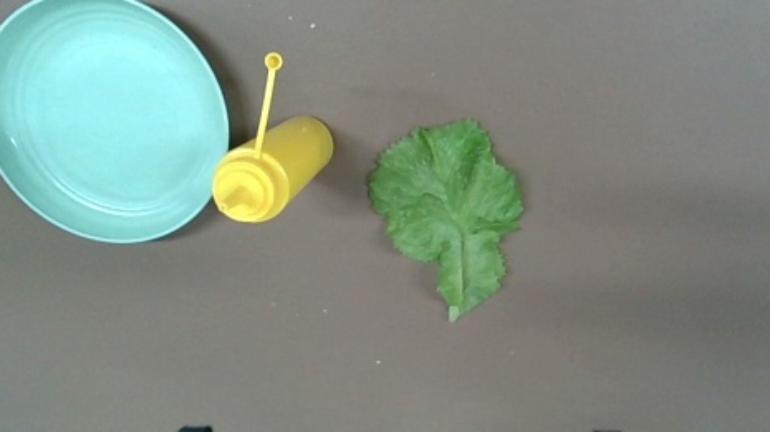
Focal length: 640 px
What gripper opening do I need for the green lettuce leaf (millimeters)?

~112 mm

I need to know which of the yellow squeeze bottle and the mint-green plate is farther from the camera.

The mint-green plate

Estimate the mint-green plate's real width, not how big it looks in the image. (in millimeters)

~201 mm

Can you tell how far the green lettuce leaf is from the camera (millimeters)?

~524 mm

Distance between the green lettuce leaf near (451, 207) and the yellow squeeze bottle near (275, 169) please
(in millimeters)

~174 mm

